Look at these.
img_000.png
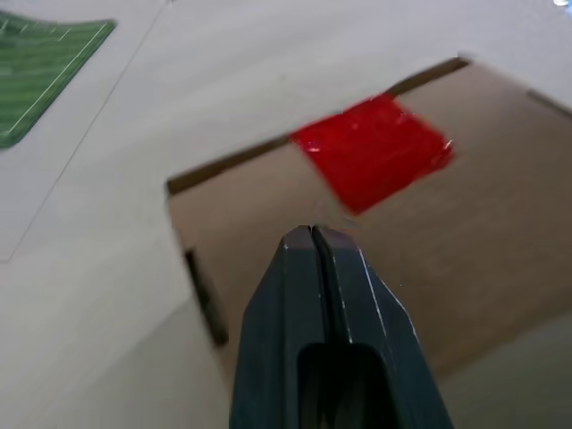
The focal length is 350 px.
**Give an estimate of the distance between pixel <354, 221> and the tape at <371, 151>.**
3.1 cm.

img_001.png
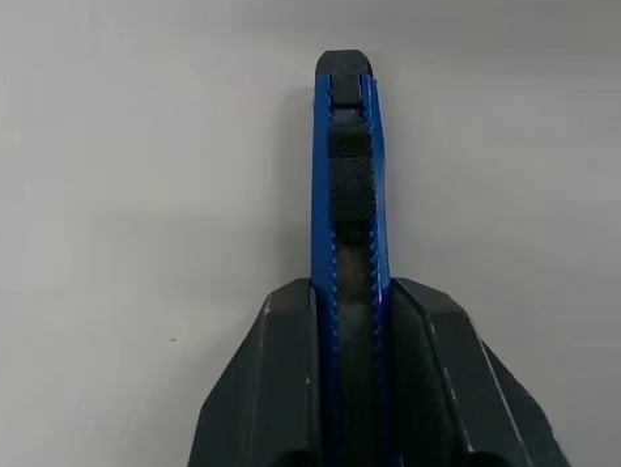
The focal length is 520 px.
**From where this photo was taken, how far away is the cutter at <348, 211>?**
9.5 cm.

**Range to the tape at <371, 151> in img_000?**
12.5 cm.

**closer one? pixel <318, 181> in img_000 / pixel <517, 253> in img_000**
Pixel <517, 253> in img_000.

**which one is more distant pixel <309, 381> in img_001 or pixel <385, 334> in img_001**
Pixel <385, 334> in img_001.

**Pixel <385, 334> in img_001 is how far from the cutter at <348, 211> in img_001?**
2.4 cm.

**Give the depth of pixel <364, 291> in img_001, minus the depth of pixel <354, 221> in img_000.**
-2.0 cm.

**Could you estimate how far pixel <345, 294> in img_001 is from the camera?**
8.9 cm.

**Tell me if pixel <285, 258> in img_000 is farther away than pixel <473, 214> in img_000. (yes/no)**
No.

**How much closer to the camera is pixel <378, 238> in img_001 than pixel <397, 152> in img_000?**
3.0 cm.

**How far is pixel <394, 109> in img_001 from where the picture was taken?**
12.1 cm.

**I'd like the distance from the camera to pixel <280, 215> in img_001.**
11.2 cm.

